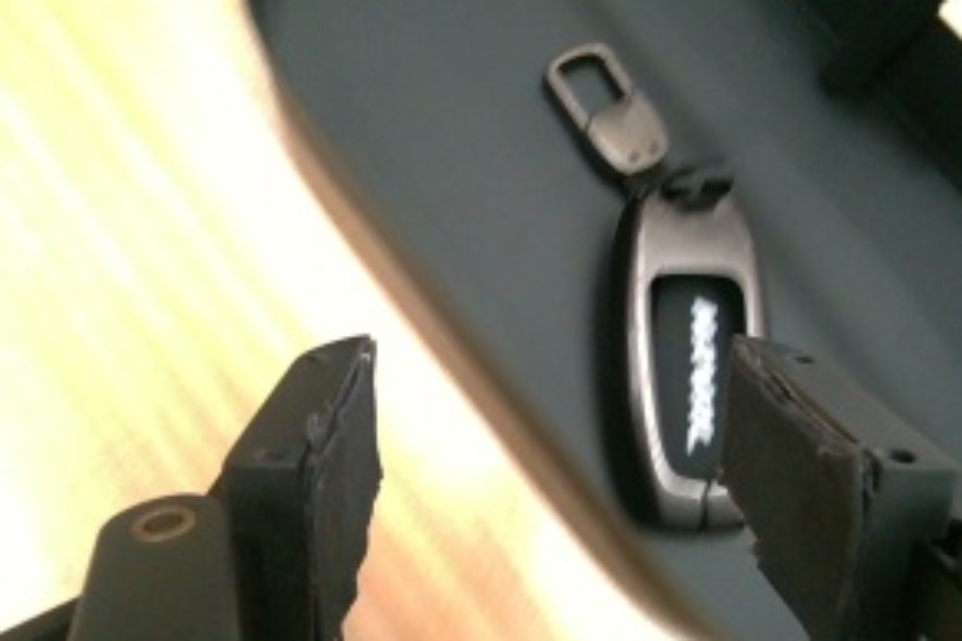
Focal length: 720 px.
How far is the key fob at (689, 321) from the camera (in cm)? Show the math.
Real size ≈ 9.1 cm
Edges: (689, 170), (689, 527)
Size in the image = 527 − 170 = 357 px
Distance from the camera = focal length × real size ÷ size in the image = 720 × 9.1 ÷ 357 = 18.4 cm
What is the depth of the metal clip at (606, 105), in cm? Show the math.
Real size ≈ 4.3 cm
Edges: (568, 54), (653, 168)
Size in the image = √((653 − 568)² + (168 − 54)²) = 142 px
Distance from the camera = focal length × real size ÷ size in the image = 720 × 4.3 ÷ 142 = 21.8 cm
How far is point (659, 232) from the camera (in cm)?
18.6
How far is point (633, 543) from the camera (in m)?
0.182
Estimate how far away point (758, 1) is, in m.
0.223
